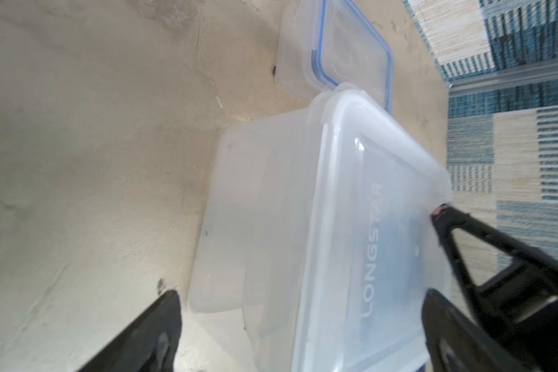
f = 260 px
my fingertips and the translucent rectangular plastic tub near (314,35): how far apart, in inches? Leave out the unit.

6.6

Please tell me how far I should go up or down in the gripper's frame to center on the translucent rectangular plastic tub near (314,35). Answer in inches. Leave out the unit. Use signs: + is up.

2.9

